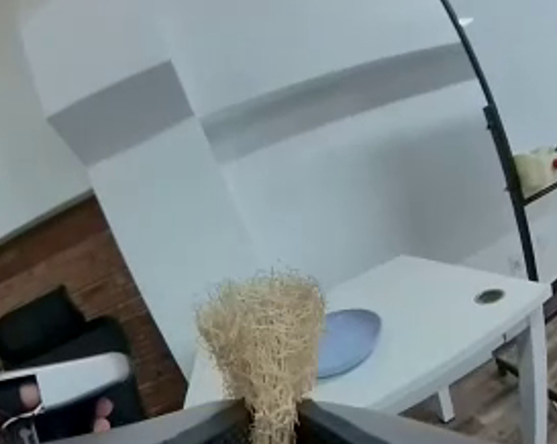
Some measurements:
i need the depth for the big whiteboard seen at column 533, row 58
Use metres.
0.829 metres.
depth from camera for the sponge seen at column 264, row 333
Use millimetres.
94 millimetres.
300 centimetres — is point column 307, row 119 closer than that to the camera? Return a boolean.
True
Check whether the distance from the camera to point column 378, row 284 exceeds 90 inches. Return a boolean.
False
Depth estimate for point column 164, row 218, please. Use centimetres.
100.0 centimetres.
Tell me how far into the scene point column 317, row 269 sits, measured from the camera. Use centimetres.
126.8 centimetres.
